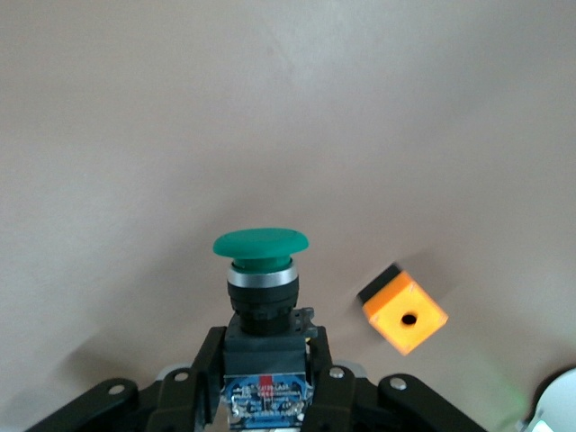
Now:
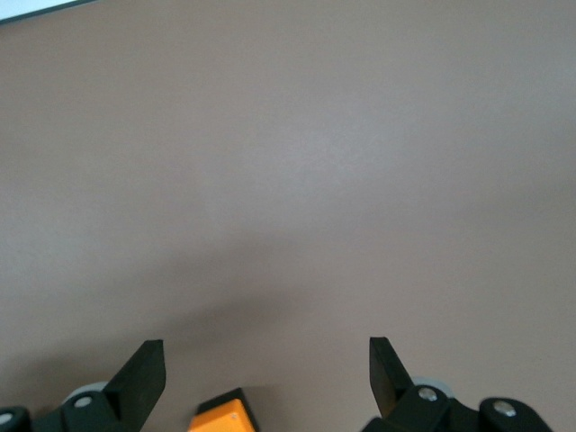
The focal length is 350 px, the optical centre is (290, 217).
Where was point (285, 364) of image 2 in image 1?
[435, 222]
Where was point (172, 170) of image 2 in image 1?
[240, 45]
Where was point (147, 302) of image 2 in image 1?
[268, 212]
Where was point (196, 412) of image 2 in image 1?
[361, 300]
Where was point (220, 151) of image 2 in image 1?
out of view
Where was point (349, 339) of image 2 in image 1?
[498, 172]
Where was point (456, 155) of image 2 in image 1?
out of view
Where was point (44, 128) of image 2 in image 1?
[66, 50]
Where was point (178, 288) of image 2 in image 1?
[297, 183]
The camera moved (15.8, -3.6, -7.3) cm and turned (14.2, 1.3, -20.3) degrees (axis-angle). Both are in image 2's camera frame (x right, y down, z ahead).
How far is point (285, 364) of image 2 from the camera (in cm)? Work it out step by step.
In image 1: (435, 222)
Lens distortion: small
Corrected for the turn = (435, 222) rotated by (-14.2, -1.3, 20.3) degrees = (406, 361)
Parallax in x = 406 − 285 = 121 px
Pixels from centre = 406 − 290 = 116 px
Depth = (focal length × move right − pixels from centre × move ahead) ÷ parallax = (350 × 15.8 − 116 × (-7.3)) ÷ 121 = (5530 − (-846.8)) ÷ 121 = 6376.8 ÷ 121 = 52.7 cm
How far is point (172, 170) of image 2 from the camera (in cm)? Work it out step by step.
In image 1: (240, 45)
Lens distortion: small
Corrected for the turn = (240, 45) rotated by (-14.2, -1.3, 20.3) degrees = (280, 134)
Parallax in x = 280 − 172 = 108 px
Pixels from centre = 280 − 290 = -10 px
Depth = (focal length × move right − pixels from centre × move ahead) ÷ parallax = (350 × 15.8 − (-10) × (-7.3)) ÷ 108 = (5530 − 73) ÷ 108 = 5457 ÷ 108 = 50.5 cm
